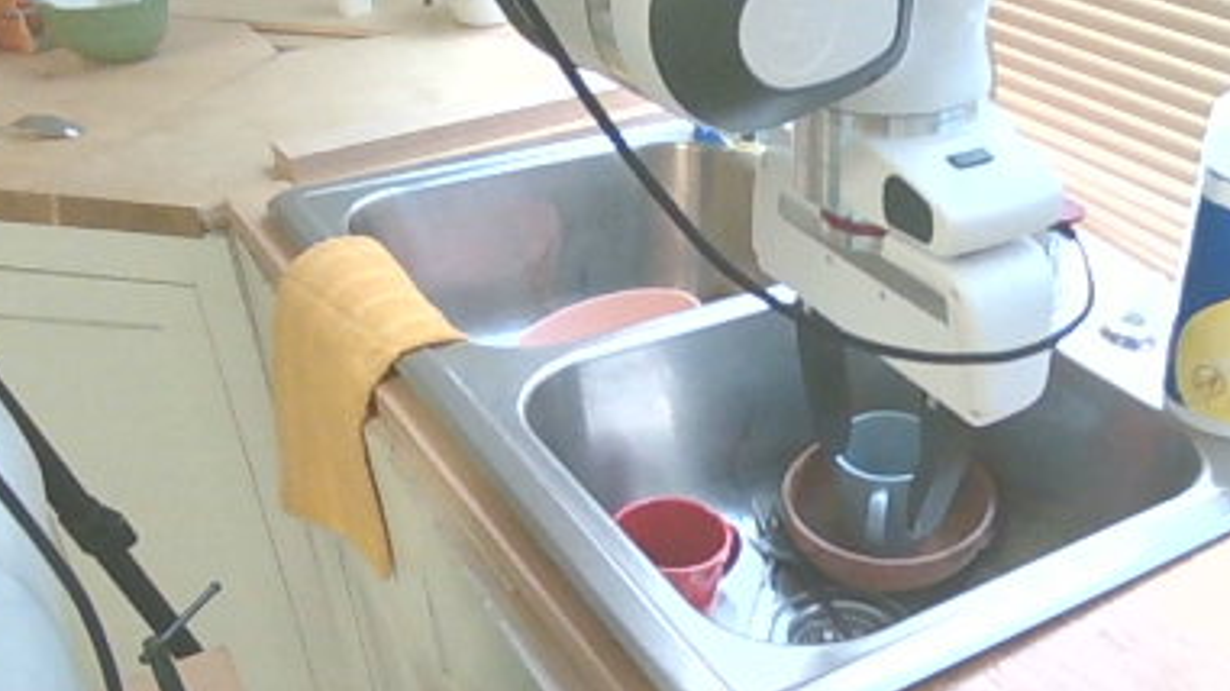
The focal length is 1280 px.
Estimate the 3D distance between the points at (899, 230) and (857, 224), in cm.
4.0
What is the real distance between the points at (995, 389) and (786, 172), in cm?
17.0
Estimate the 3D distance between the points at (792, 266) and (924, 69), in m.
0.159
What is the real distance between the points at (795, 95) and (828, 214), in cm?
12.5
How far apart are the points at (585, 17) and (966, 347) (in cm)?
20.2
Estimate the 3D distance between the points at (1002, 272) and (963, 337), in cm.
3.4
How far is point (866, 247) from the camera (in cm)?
59.5
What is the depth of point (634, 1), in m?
0.452
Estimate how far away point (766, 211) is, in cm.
66.2
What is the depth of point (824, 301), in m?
0.641
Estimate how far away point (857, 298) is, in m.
0.612
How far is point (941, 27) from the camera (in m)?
0.507
